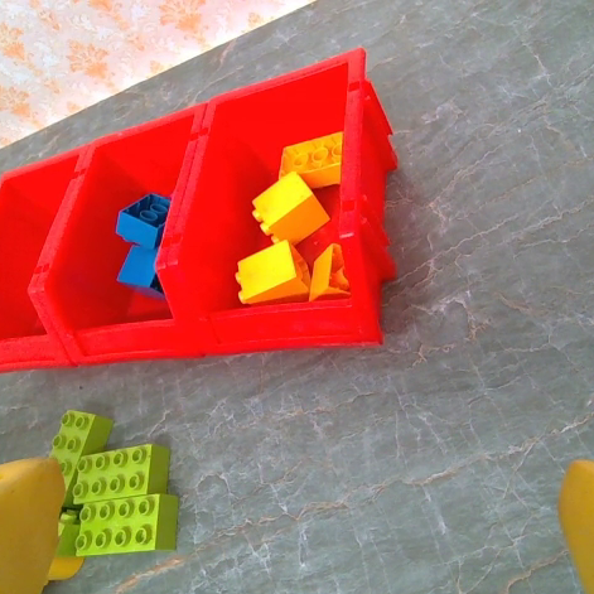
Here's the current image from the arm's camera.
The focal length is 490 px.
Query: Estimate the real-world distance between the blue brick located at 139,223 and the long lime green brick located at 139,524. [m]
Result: ~0.203 metres
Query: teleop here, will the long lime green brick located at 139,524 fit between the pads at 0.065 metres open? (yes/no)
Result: yes
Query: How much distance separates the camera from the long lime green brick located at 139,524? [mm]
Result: ~297 millimetres
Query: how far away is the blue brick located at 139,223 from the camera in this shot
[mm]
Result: ~360 millimetres
